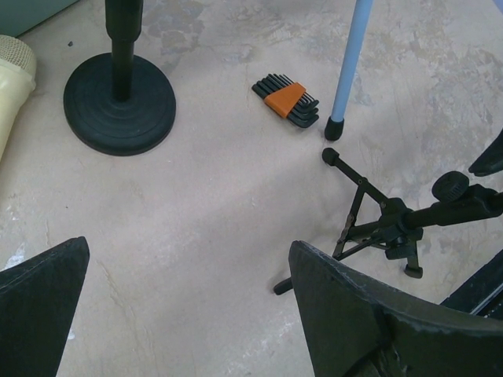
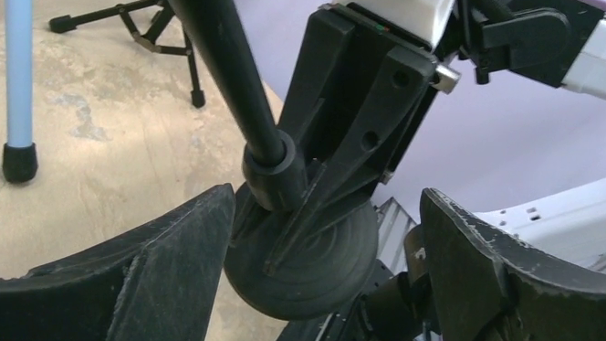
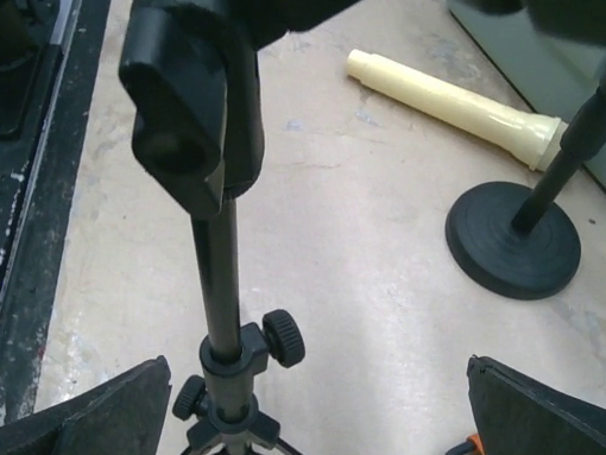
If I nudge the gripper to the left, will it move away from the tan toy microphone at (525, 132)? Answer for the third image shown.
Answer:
Yes
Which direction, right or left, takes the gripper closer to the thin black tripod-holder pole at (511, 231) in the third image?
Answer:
Right
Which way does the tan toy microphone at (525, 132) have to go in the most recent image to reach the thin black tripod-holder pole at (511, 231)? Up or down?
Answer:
Down
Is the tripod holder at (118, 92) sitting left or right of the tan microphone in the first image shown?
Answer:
Right
